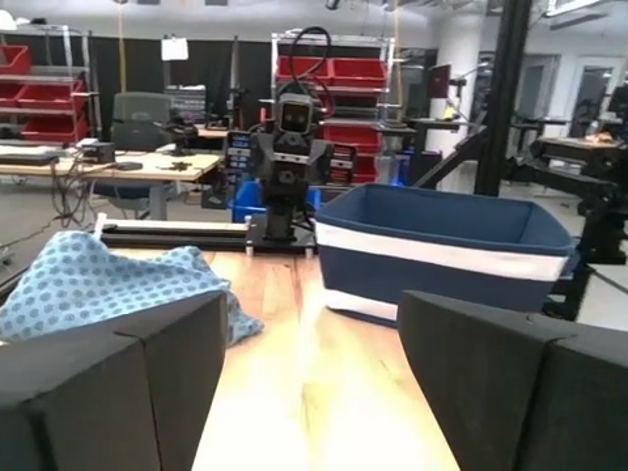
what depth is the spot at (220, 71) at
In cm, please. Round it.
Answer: 432 centimeters
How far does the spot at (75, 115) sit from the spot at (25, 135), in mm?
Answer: 526 millimeters
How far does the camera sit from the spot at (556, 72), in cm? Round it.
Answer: 482 centimeters
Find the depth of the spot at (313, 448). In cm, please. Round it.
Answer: 33 centimeters
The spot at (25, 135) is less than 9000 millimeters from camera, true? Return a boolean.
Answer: True
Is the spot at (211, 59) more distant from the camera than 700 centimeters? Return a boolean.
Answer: False
